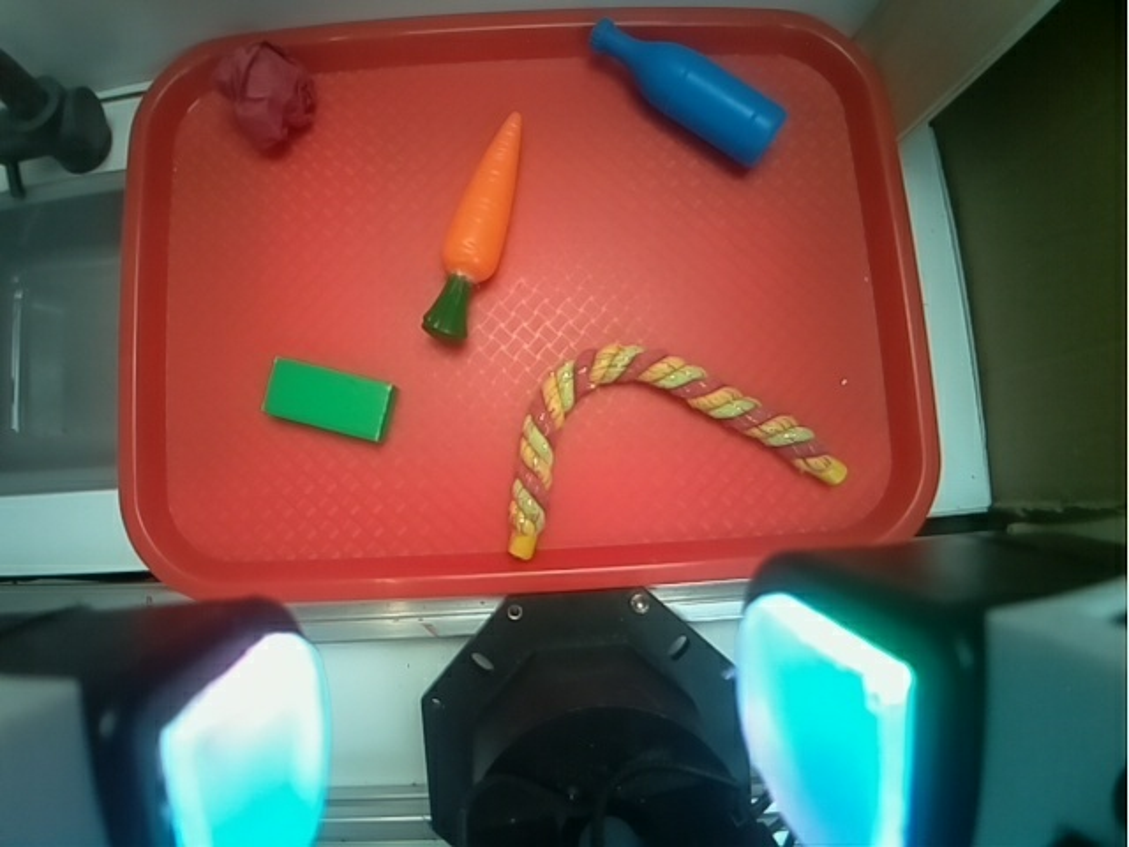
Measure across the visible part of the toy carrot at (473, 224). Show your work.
Physical size: about 2.8 cm
Endpoints: (453, 219), (507, 234)
Size in the image = sqrt((507 - 453)^2 + (234 - 219)^2) = 56 px
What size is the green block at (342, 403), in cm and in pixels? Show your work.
Physical size: about 6.4 cm
Endpoints: (269, 385), (391, 415)
Size in the image = sqrt((391 - 269)^2 + (415 - 385)^2) = 126 px
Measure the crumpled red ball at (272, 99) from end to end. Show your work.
Physical size: about 5.3 cm
Endpoints: (233, 50), (299, 133)
Size in the image = sqrt((299 - 233)^2 + (133 - 50)^2) = 106 px
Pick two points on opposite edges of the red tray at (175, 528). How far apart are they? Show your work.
Physical size: about 40.7 cm
Endpoints: (121, 322), (915, 283)
Size in the image = sqrt((915 - 121)^2 + (322 - 283)^2) = 795 px
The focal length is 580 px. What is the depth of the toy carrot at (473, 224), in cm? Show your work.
Distance = focal length * physical size / size in the image = 580 * 2.8 / 56 = 29.0 cm
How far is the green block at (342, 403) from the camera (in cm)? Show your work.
Distance = focal length * physical size / size in the image = 580 * 6.4 / 126 = 29.5 cm
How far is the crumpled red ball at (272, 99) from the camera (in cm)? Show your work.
Distance = focal length * physical size / size in the image = 580 * 5.3 / 106 = 29.0 cm
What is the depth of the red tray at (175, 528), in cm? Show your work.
Distance = focal length * physical size / size in the image = 580 * 40.7 / 795 = 29.7 cm
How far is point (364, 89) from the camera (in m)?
0.312
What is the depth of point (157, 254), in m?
0.297
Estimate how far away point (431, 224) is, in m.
0.306
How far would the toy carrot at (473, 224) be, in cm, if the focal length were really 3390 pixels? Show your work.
Distance = focal length * physical size / size in the image = 3390 * 2.8 / 56 = 169.5 cm
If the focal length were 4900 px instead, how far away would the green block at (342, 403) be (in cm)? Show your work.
Distance = focal length * physical size / size in the image = 4900 * 6.4 / 126 = 248.9 cm
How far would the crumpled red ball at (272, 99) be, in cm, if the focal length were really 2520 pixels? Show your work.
Distance = focal length * physical size / size in the image = 2520 * 5.3 / 106 = 126.0 cm
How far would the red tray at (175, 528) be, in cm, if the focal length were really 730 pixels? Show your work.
Distance = focal length * physical size / size in the image = 730 * 40.7 / 795 = 37.4 cm
